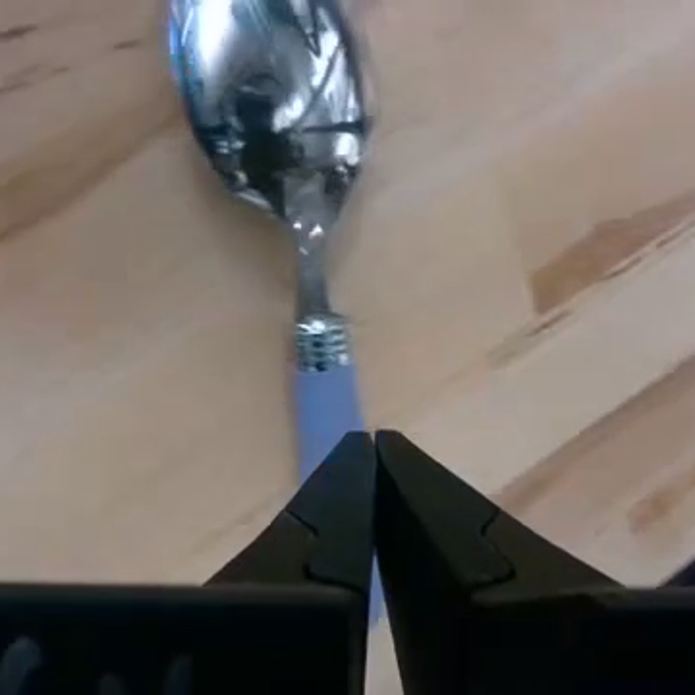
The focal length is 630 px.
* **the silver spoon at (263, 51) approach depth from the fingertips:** 0.8 cm
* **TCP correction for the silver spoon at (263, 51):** left: 1.9 cm, up: 6.6 cm
